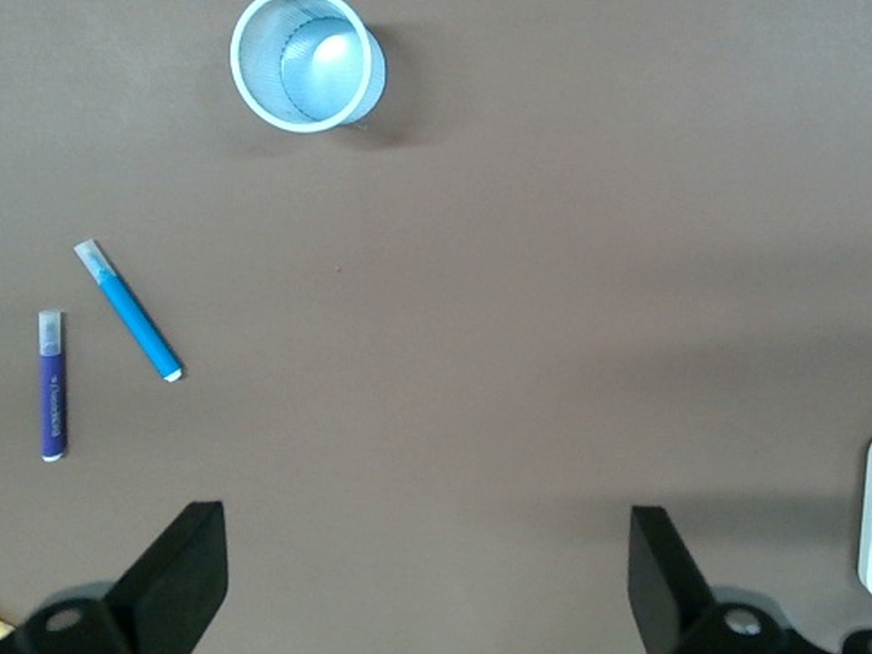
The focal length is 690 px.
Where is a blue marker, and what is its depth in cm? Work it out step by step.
Position in the image: (132, 314)
Edges: (82, 243), (176, 379)
Size in pixels = √((176 - 82)² + (379 - 243)²) = 165 px
Physical size ≈ 13.2 cm
Depth = focal length × physical size / size in pixels = 690 × 13.2 / 165 = 55.2 cm
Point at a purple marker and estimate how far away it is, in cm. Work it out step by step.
Position in the image: (54, 390)
Edges: (51, 310), (54, 459)
Size in pixels = √((54 - 51)² + (459 - 310)²) = 149 px
Physical size ≈ 12.9 cm
Depth = focal length × physical size / size in pixels = 690 × 12.9 / 149 = 59.7 cm
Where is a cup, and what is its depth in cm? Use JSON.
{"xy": [309, 66], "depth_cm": 51.8}
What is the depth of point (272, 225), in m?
0.55
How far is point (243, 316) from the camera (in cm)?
56.4
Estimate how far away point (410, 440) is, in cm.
58.6
